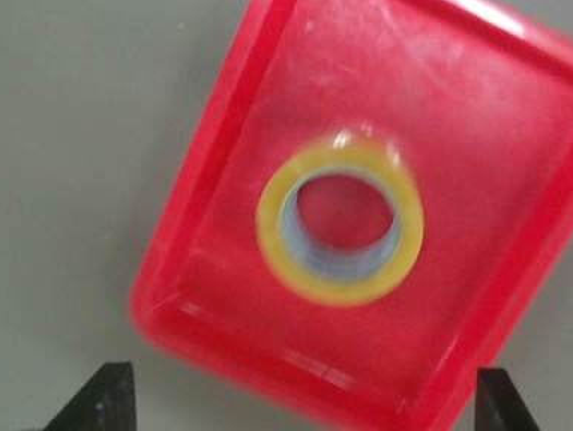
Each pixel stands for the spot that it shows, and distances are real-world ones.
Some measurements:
Estimate the distance that separates the spot at (516, 329) and the spot at (411, 144). -> Between the spot at (516, 329) and the spot at (411, 144), the distance is 167 millimeters.
How far from the camera would you say the spot at (345, 412) is? -> Looking through the camera, the spot at (345, 412) is about 460 millimeters away.
Quick one: the spot at (516, 47) or the spot at (516, 329), which is farther out from the camera? -> Of the spot at (516, 329) and the spot at (516, 47), the more remote from the camera is the spot at (516, 329).
In terms of distance to the camera, which is greater: the spot at (411, 144) or the spot at (572, 59)? -> Measured from the camera, the farther of the spot at (411, 144) and the spot at (572, 59) is the spot at (411, 144).
